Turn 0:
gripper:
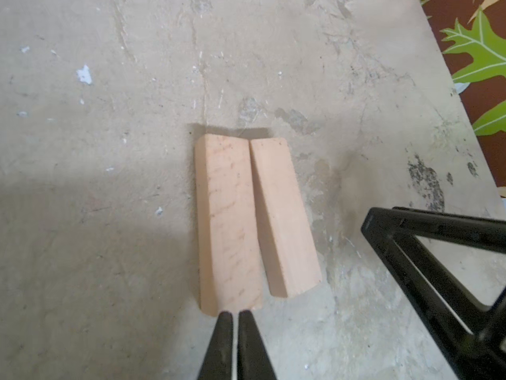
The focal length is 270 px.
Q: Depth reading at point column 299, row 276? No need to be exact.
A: 5 inches.
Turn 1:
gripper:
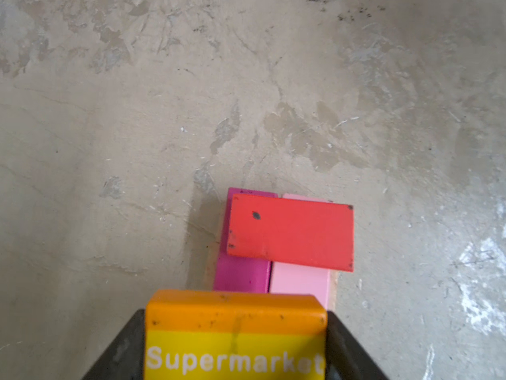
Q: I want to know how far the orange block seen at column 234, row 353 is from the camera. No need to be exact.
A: 3 inches.
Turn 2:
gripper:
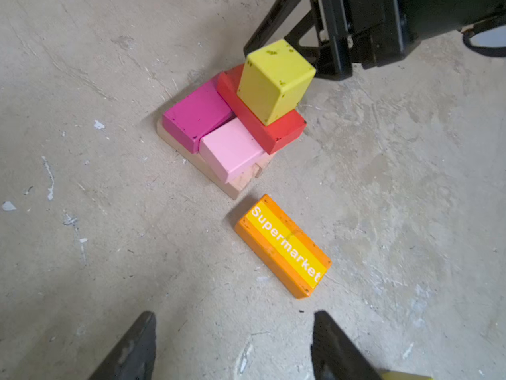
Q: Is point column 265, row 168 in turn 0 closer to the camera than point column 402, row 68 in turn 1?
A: Yes.
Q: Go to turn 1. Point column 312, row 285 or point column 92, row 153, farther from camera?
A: Point column 92, row 153.
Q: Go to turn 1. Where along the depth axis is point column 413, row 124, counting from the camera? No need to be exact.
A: 7 inches.
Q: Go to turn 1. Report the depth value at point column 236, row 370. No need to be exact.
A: 3 inches.
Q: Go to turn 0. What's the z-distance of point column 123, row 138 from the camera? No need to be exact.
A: 5 inches.
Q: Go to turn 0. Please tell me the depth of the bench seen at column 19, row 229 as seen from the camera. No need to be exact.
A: 4 inches.
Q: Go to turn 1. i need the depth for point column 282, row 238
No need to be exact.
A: 5 inches.
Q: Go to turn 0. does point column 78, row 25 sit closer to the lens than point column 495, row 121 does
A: Yes.
